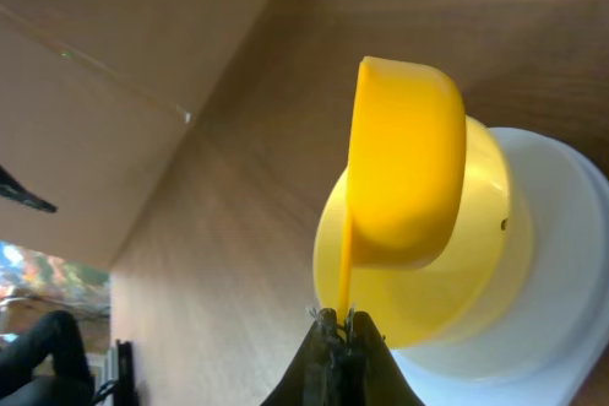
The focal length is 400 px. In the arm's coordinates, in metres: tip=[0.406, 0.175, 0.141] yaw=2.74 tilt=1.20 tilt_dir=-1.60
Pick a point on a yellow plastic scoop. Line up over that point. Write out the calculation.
Yellow plastic scoop: pixel (406, 161)
Going straight down, the gripper lands at: (553, 393)
Gap right in the picture ≈ 0.018 m (as if seen from straight overhead; perspective puts the point's pixel left of the landing spot)
Gap up in the picture ≈ 0.044 m
Picture right, in the arm's axes = (cos(yaw), sin(yaw)) = (cos(2.74), sin(2.74)) = (-0.920, 0.391)
Picture up, in the arm's axes = (-sin(yaw), cos(yaw)) = (-0.391, -0.920)
Move = gap right · picture right + gap up · picture up = 0.018 · (-0.920, 0.391) + 0.044 · (-0.391, -0.920) = (-0.034, -0.033) m
Target = tip + move = (0.406, 0.175) + (-0.034, -0.033) = (0.372, 0.142) m
Distance to move = √((-0.034)² + (-0.033)²) = 0.047 m
Lined up before the move (within 0.02 m)? 0.047 ≥ 0.02, so no
